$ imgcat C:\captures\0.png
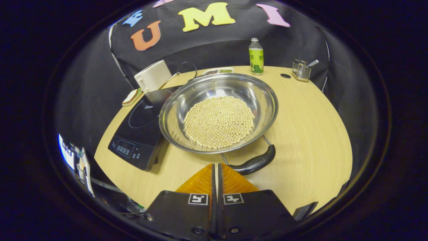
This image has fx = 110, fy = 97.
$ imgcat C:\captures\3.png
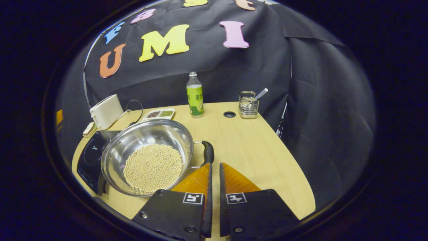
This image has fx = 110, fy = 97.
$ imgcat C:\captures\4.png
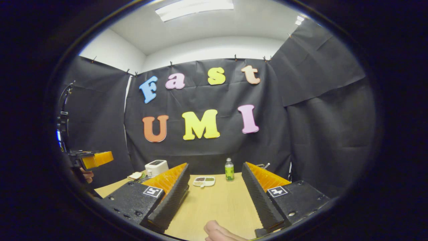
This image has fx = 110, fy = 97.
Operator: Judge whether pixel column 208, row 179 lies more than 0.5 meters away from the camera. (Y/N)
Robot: Y
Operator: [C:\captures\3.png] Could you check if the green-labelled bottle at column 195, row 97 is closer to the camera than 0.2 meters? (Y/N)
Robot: N
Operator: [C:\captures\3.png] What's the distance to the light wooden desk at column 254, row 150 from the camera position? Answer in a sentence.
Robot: The depth of the light wooden desk at column 254, row 150 is 0.284 meters.
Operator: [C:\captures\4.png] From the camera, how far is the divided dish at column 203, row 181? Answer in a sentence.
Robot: The range from the camera to the divided dish at column 203, row 181 is 0.708 meters.
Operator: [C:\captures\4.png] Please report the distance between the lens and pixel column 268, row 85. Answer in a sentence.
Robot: Pixel column 268, row 85 lies at roughly 1.029 meters from the camera.
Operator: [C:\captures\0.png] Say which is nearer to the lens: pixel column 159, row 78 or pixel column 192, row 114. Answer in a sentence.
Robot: Between pixel column 159, row 78 and pixel column 192, row 114, the one that comes first in depth is pixel column 192, row 114.
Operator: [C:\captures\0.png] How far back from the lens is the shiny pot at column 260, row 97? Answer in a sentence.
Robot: Relative to the camera, the shiny pot at column 260, row 97 sits at a depth of 0.233 meters.
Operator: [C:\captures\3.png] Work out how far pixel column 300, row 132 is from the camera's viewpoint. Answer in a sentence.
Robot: The photo places pixel column 300, row 132 at a depth of 0.557 meters.
